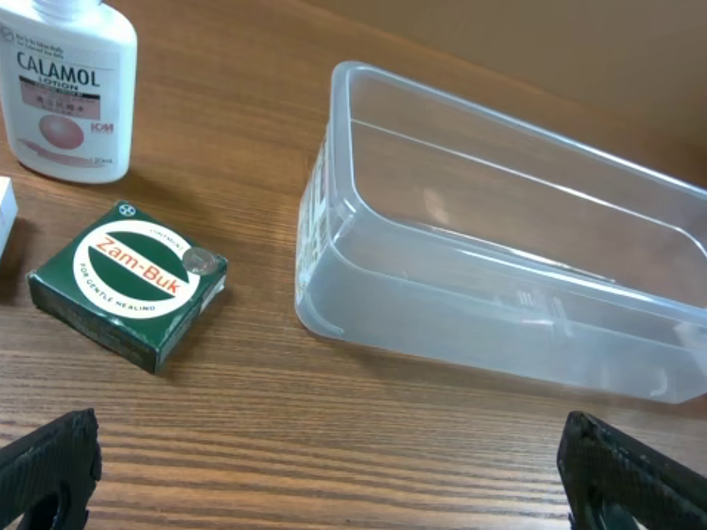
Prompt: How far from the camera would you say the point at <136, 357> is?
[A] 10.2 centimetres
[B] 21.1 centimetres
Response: [B] 21.1 centimetres

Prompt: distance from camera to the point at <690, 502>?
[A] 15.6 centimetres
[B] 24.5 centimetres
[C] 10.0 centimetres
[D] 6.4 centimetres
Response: [D] 6.4 centimetres

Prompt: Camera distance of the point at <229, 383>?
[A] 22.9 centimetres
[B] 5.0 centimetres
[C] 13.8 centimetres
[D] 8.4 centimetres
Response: [A] 22.9 centimetres

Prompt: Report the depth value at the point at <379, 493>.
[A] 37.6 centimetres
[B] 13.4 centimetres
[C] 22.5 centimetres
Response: [C] 22.5 centimetres

